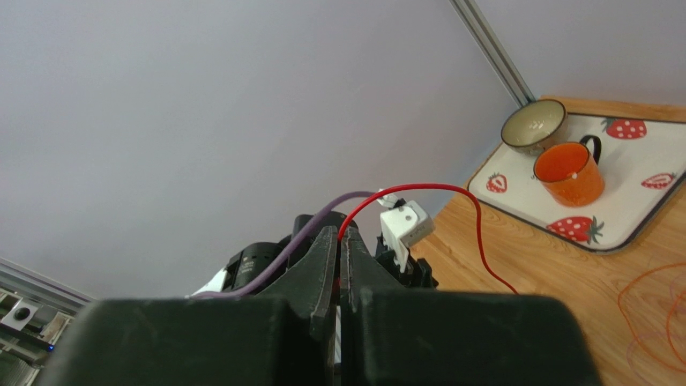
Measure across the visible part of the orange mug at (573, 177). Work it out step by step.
True span ≈ 11.5 cm
Edge pixels: (562, 143), (582, 205)
Span in pixels = √((582 - 562)² + (205 - 143)²) = 65 px
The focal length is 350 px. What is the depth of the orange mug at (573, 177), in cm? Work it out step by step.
Depth = focal length · true span / span in pixels = 350 · 11.5 / 65 = 61.9 cm
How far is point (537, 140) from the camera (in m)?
0.722
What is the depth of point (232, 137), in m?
0.715
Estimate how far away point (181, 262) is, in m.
0.764
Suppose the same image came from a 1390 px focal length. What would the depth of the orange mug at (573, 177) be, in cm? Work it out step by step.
Depth = focal length · true span / span in pixels = 1390 · 11.5 / 65 = 245.9 cm
